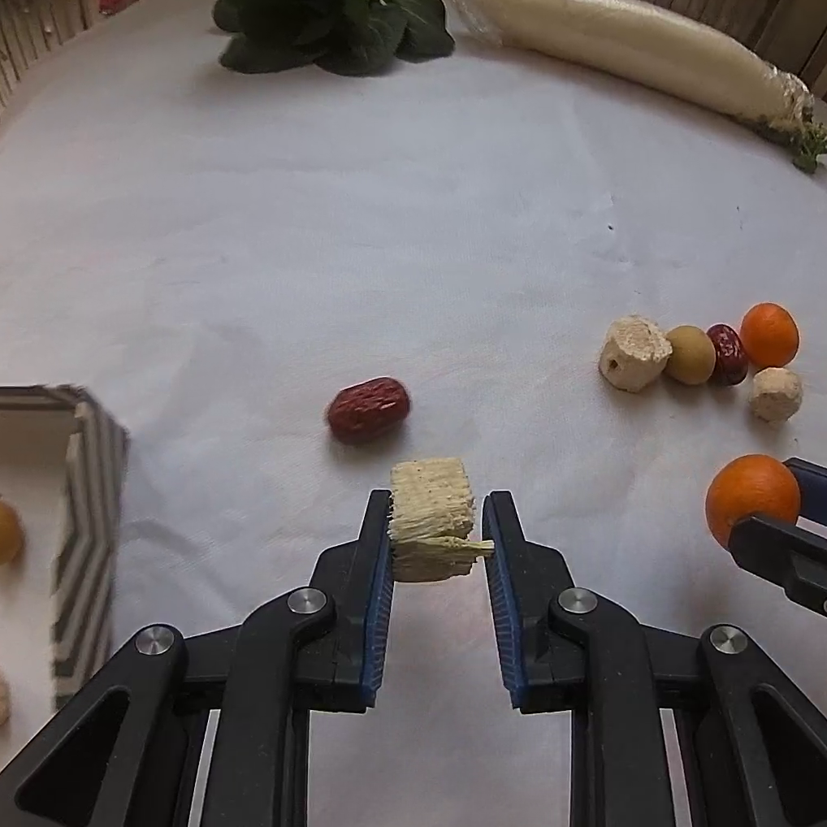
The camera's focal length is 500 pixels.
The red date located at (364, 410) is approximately 0.7 inches in width.
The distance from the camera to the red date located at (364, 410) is 6.2 inches.
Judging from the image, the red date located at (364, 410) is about 1.1 inches long.
